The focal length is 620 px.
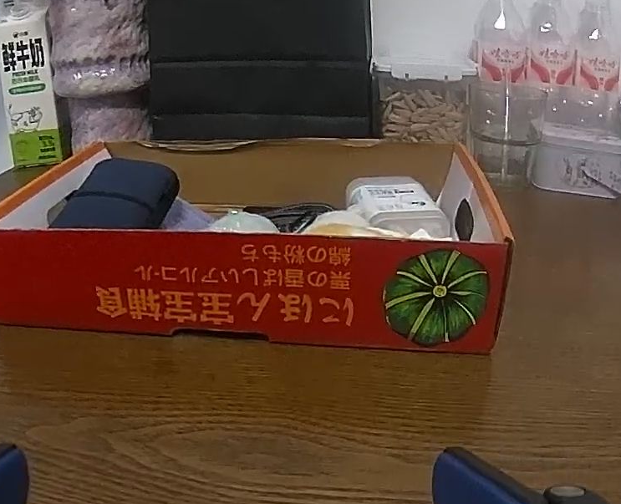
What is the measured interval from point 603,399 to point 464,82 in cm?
42.9

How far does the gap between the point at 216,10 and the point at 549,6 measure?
0.397m

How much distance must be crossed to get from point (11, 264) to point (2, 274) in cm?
1.1

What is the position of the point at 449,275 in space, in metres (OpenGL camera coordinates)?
(0.075, -0.012, -0.331)

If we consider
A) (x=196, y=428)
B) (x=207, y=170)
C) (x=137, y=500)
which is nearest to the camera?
(x=137, y=500)

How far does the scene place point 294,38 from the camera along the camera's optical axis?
658 millimetres

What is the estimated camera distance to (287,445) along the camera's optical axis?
0.921ft

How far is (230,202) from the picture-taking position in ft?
1.869

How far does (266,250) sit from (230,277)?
28 mm

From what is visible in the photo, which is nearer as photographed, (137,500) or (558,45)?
(137,500)

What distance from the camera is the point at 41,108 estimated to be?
0.749 meters

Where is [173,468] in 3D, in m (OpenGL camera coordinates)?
(-0.061, -0.097, -0.264)

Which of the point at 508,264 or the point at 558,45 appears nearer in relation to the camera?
the point at 508,264

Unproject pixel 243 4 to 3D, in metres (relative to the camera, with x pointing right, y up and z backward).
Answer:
(-0.068, 0.277, -0.655)

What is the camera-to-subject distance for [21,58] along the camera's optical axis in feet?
2.367

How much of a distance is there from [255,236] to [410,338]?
10.6 cm

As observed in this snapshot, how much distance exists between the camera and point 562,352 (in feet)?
1.160

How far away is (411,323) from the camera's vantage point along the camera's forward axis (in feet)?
1.134

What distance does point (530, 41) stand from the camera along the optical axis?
0.684 m

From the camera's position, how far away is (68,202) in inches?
16.69

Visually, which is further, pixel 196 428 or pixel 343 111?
pixel 343 111

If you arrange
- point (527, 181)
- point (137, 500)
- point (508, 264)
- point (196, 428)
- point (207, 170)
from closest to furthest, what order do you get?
point (137, 500) < point (196, 428) < point (508, 264) < point (207, 170) < point (527, 181)

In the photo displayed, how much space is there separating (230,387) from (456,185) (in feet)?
0.873
